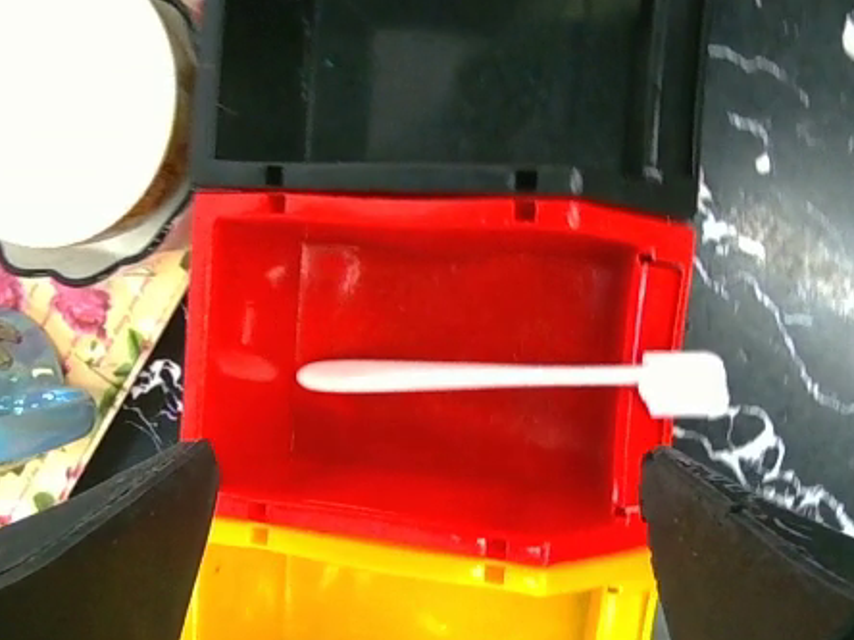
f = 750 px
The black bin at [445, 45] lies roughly 235 millimetres from the fingertips.
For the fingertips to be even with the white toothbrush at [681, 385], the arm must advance 81 millimetres.
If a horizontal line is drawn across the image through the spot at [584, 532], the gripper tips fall above it.
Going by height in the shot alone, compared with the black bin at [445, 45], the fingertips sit lower.
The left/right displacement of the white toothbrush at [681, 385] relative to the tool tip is 87 millimetres right.
